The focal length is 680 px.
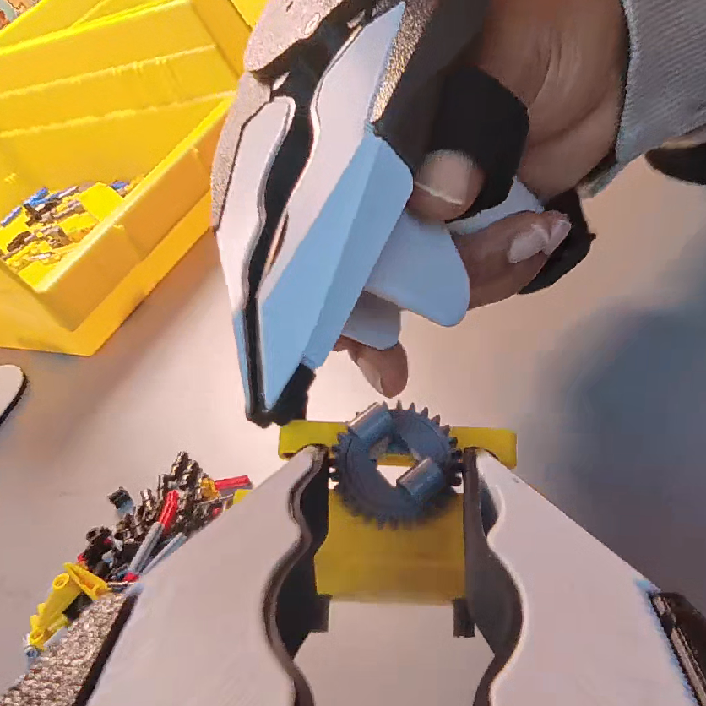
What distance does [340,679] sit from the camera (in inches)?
7.98

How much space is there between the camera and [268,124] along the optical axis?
0.213 meters

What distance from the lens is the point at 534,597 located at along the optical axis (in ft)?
0.287

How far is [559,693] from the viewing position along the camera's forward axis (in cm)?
7.0

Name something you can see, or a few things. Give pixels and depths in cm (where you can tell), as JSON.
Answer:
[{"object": "yellow block", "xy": [392, 556], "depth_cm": 13.7}, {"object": "grey gear", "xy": [392, 478]}]

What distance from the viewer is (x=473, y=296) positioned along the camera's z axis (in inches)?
9.11

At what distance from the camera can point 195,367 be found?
0.379 m

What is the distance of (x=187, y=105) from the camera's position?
0.528 meters

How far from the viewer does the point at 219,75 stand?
502 millimetres
